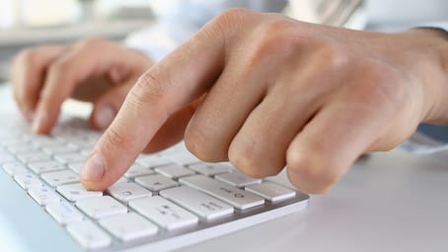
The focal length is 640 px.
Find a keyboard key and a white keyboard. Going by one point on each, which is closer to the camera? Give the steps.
Keyboard key: at (223, 192), depth ≈ 27.9 cm
White keyboard: at (78, 216), depth ≈ 24.6 cm
Depths: 24.6 < 27.9
Answer: white keyboard
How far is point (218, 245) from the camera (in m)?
0.250
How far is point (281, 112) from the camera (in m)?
0.260
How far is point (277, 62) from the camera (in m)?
0.267
